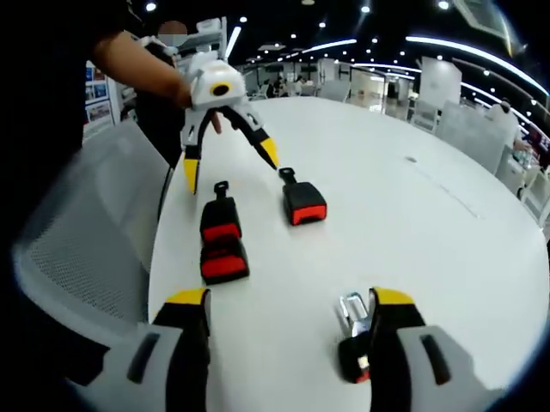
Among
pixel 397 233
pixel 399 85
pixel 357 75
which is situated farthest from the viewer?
pixel 357 75

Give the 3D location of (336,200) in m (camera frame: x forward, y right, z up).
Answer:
(0.278, 0.086, 0.015)

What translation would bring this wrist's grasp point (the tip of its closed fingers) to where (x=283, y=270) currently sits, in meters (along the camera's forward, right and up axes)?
(0.064, -0.003, -0.004)

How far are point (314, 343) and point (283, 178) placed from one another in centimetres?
27.0

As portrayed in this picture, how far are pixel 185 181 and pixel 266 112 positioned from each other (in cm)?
74.8

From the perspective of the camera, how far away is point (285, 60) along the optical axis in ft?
14.63

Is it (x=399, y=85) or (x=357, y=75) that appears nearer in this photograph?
(x=399, y=85)

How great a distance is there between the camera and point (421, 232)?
21.4 cm

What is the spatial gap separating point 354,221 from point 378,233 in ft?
0.13

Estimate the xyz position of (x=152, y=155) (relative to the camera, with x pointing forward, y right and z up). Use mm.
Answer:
(344, -314, 132)

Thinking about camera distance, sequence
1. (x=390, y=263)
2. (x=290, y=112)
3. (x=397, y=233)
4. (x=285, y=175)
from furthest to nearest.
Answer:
(x=290, y=112) > (x=285, y=175) > (x=397, y=233) > (x=390, y=263)

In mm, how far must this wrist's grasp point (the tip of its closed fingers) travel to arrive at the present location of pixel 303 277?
60

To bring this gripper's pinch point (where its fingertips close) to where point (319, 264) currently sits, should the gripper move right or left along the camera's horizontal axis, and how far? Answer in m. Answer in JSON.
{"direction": "right", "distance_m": 0.038}

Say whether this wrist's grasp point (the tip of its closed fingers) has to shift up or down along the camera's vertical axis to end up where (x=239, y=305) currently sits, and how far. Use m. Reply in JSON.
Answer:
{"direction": "down", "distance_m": 0.033}

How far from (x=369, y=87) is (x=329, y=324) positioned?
649.1 cm

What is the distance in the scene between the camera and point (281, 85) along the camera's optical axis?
4605 mm

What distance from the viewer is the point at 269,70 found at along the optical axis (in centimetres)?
466.2

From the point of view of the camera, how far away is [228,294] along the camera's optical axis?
0.551ft

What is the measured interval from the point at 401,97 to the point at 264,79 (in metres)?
4.43

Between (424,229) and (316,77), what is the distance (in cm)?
633.6

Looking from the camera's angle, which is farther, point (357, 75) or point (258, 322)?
point (357, 75)

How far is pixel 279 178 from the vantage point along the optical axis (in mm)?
336

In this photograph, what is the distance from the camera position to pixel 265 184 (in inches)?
12.52

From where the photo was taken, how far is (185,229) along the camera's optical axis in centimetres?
24.2

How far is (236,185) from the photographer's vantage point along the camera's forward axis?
32.2 centimetres

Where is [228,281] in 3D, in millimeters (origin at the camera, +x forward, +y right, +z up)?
(180, -58, -78)

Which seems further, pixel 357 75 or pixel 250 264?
pixel 357 75
